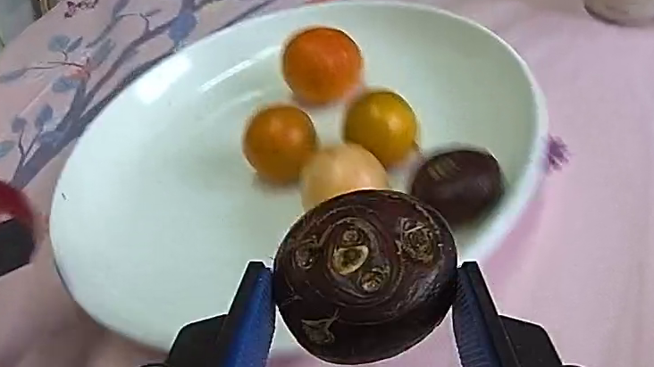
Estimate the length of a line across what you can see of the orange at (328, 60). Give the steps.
Actual size ≈ 4.4 cm
Opposite edges: (287, 81), (357, 46)
Size in the image = √((357 - 287)² + (81 - 46)²) = 78 px
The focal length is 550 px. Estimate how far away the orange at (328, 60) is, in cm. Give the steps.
Distance = focal length × actual size / size in the image = 550 × 4.4 / 78 = 31.0 cm
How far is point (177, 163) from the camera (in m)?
0.310
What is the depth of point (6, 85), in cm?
47.0
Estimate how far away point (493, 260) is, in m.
0.226
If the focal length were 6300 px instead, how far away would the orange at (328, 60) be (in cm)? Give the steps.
Distance = focal length × actual size / size in the image = 6300 × 4.4 / 78 = 355.4 cm
